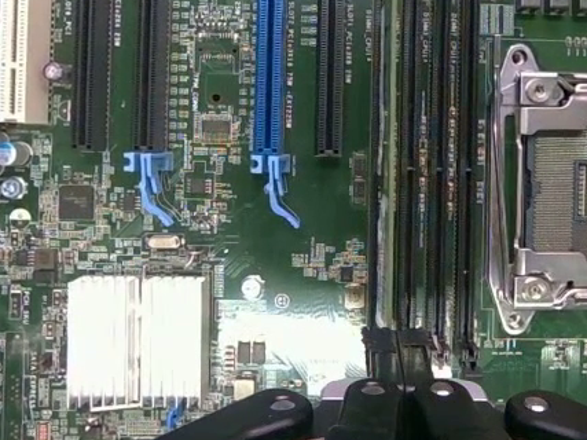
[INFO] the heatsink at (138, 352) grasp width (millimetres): 46
